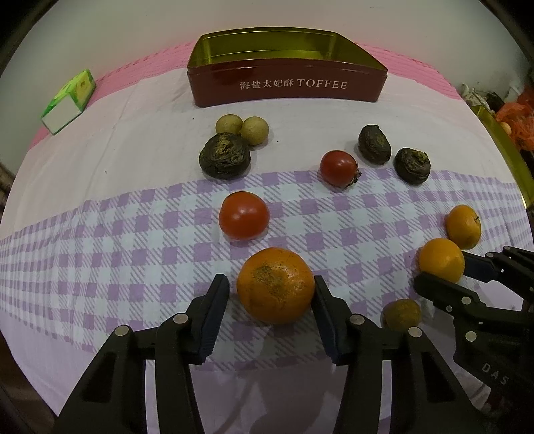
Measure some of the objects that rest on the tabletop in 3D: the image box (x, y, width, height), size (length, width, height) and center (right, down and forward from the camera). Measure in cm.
- red tomato: [219, 191, 51, 49]; [2.8, 2.5, 2.5]; [-1.4, 0.2, 12.8] cm
- red tomato: [319, 150, 42, 38]; [2.9, 2.1, 2.4]; [5.3, -3.3, 14.5] cm

